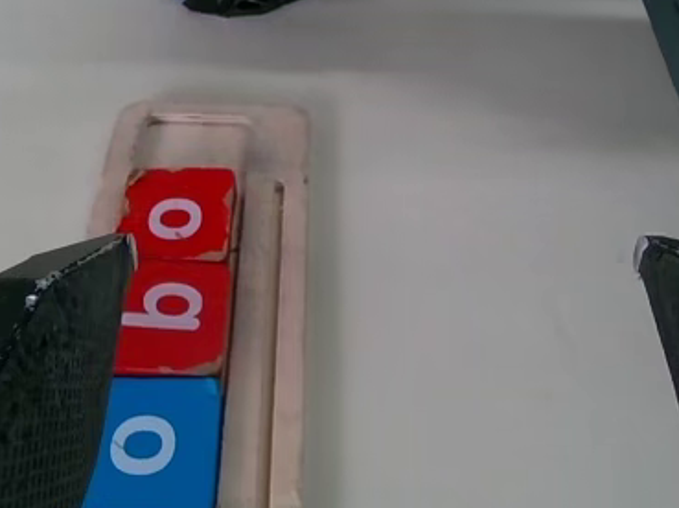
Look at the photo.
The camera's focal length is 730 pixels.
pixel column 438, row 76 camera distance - 241 mm.
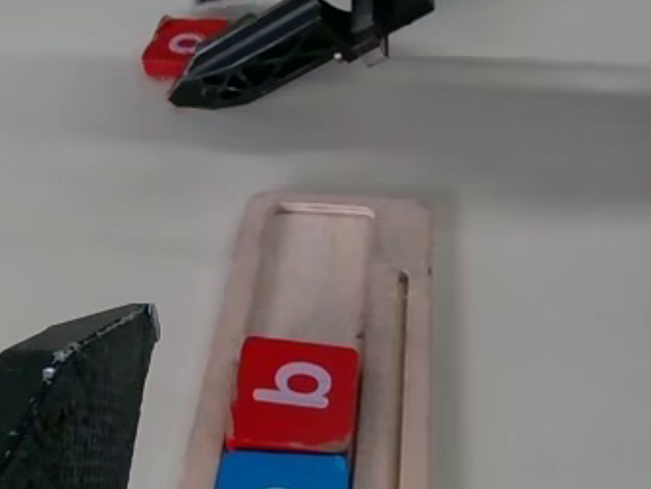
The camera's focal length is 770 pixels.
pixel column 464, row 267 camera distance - 228 mm.
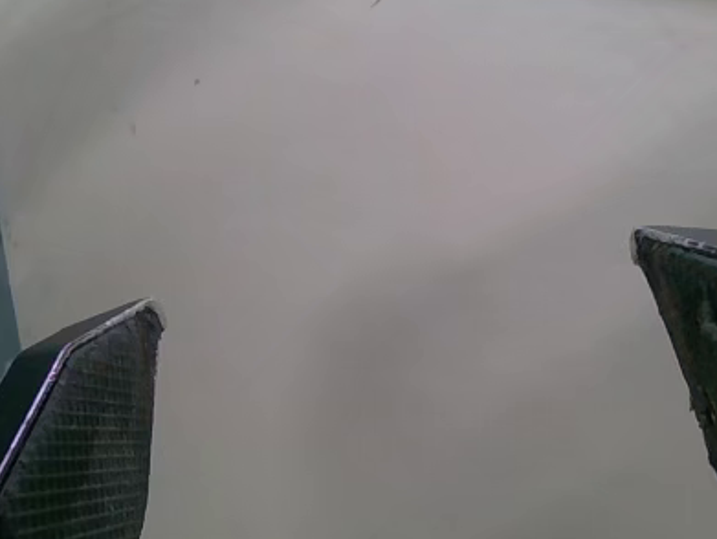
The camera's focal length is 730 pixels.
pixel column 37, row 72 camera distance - 262 mm.
